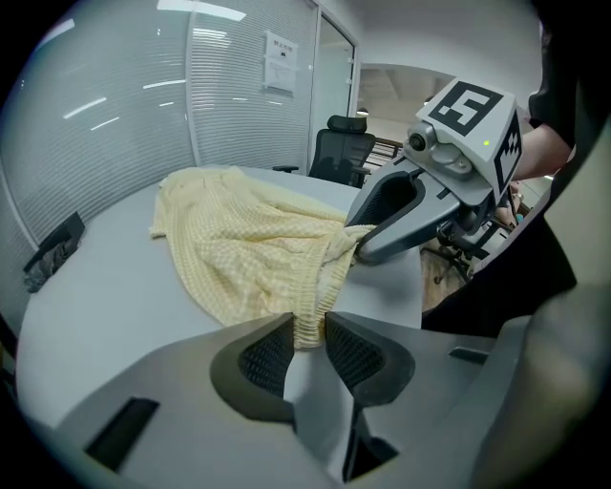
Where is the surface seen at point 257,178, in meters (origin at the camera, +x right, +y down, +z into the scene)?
(-0.152, -0.207, 0.416)

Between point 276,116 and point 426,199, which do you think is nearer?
point 426,199

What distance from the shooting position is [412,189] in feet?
0.44

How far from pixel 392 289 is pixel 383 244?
6.2cm

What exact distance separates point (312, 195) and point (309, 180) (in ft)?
0.41

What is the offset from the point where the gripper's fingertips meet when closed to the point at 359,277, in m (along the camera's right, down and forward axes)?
(0.050, -0.017, 0.040)

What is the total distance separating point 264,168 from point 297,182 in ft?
2.77

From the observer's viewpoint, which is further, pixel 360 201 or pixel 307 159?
pixel 307 159

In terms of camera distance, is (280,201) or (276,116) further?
(276,116)

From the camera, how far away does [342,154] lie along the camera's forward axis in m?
1.03

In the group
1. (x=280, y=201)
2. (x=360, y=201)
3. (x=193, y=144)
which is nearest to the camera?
(x=360, y=201)

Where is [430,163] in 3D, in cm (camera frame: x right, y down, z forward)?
(11.5, -7.5, 9.9)

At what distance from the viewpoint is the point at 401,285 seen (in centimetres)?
14.2

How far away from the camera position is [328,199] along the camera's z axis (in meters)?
0.31

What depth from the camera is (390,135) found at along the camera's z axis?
9.637ft

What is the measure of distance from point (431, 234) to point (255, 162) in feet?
3.78

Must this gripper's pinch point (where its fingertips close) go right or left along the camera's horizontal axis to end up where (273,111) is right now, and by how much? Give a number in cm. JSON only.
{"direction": "left", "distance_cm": 24.8}

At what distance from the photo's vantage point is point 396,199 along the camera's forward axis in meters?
0.15

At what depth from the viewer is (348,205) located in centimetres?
29.3

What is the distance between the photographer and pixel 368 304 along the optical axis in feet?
0.41

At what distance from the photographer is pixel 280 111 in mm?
872

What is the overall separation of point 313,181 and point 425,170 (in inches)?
12.94

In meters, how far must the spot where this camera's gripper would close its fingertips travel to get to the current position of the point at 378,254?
0.07

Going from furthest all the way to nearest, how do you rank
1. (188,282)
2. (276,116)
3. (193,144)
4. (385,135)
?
(385,135), (276,116), (193,144), (188,282)

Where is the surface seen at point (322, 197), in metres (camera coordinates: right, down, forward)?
(0.037, -0.107, 0.317)

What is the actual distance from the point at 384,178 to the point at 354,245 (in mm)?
86
